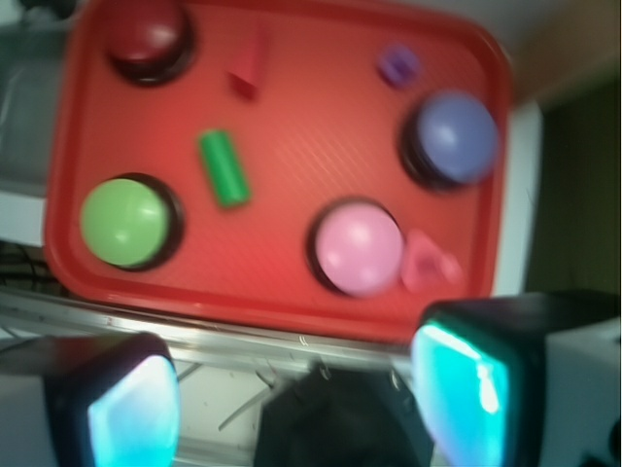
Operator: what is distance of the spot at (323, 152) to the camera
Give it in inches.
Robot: Close to 11.2 in.
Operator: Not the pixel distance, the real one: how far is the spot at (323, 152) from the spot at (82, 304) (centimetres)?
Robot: Around 25.1 cm, point to point.
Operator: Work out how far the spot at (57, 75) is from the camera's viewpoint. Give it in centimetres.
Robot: Close to 28.0 cm.
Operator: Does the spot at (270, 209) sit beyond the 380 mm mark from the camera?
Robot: no
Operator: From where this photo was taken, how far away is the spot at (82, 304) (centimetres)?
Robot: Its depth is about 27.2 cm.
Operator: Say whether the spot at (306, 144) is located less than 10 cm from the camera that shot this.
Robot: no
